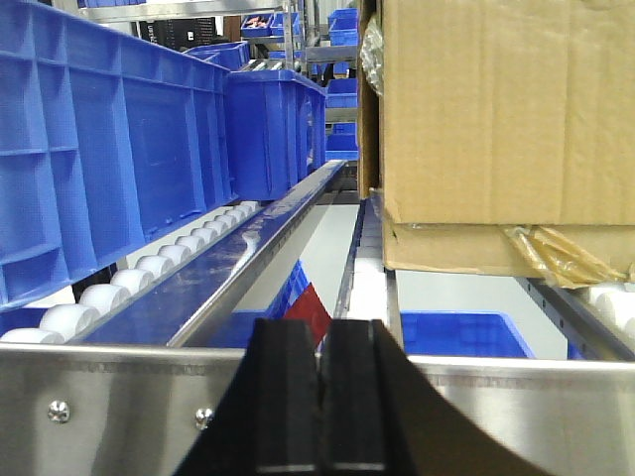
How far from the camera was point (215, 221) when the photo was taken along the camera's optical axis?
0.53 m

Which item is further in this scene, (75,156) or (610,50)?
(75,156)

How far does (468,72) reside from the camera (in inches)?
11.69

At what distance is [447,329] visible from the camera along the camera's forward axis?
1.06m

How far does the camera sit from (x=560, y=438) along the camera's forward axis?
0.16 metres

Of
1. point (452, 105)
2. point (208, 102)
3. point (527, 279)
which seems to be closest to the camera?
point (452, 105)

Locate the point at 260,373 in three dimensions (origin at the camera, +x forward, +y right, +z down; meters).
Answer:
(0.089, -0.010, 0.027)

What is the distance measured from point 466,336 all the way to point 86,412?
0.97 m

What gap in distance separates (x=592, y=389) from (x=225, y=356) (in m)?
0.12

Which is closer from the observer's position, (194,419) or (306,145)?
(194,419)

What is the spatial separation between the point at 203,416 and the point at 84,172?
8.37 inches

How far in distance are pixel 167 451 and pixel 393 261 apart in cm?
20.7

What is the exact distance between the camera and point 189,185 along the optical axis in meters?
0.49

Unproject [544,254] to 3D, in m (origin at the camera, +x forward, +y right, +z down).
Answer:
(0.310, 0.142, 0.019)

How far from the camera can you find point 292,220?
0.43 meters

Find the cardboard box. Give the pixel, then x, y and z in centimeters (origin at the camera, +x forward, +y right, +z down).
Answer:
(500, 110), at (29.7, 11.0, -6.8)

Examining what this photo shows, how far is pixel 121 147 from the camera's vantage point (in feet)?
1.19

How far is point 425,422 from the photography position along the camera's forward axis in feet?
0.24
